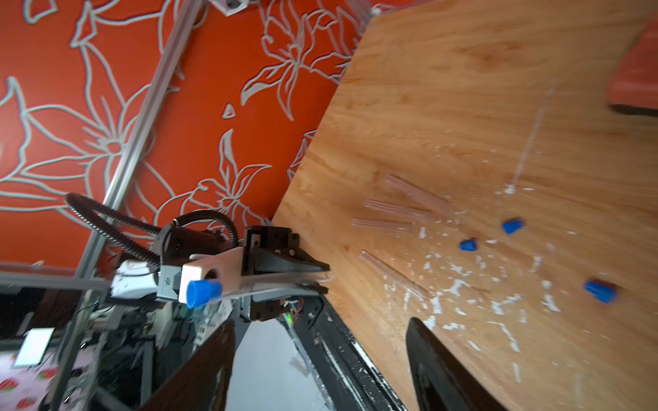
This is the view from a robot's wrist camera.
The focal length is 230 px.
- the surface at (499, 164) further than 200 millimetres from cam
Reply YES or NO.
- YES.
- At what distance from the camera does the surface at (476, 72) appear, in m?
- 0.435 metres.
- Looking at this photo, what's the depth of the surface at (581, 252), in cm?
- 27.4 centimetres.
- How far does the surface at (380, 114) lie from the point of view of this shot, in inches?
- 23.0 inches.
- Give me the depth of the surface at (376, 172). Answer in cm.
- 53.8 centimetres.
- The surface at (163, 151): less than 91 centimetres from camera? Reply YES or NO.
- YES.
